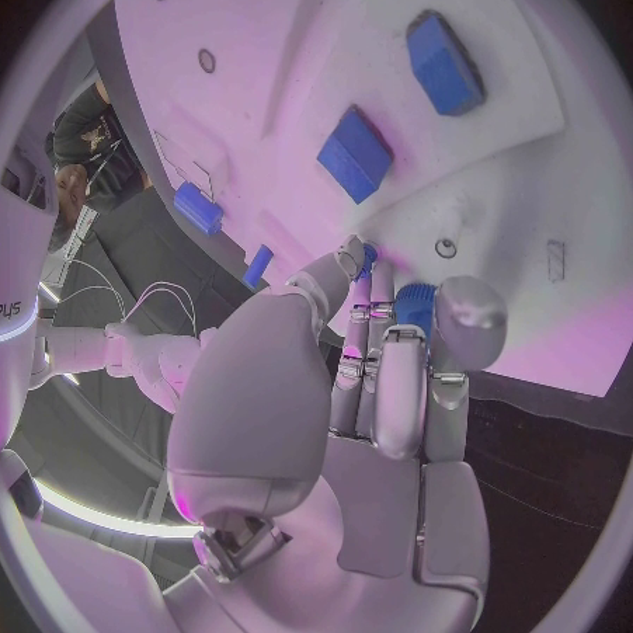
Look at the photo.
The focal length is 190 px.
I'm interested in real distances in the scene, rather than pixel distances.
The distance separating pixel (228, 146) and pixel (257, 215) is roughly 0.06 metres.
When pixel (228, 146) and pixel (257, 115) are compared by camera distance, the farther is pixel (228, 146).
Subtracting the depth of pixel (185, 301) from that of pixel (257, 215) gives -0.82 metres.
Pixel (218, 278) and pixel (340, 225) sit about 1.07 metres from each other.
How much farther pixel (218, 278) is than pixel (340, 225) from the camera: 0.89 metres.
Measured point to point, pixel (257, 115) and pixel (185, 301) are 1.17 metres apart.
